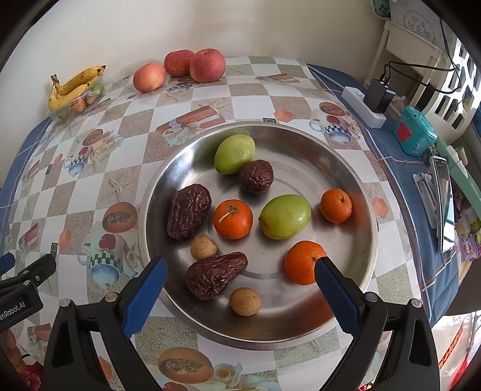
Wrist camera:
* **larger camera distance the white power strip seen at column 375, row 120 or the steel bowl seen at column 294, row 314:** The white power strip.
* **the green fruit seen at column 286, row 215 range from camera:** 150 mm.
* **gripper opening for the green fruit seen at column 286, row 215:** 48 mm.
